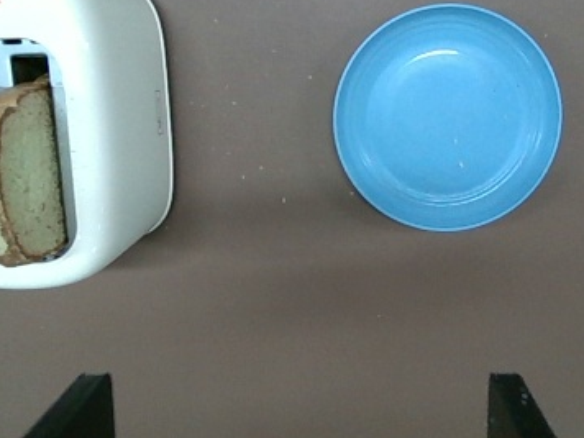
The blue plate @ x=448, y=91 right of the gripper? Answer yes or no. yes
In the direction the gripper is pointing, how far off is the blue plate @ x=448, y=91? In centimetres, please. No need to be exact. 41 centimetres along the approach axis.
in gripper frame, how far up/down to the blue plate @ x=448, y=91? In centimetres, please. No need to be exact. Move 8 centimetres up.
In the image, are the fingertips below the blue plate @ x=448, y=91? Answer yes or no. Yes.
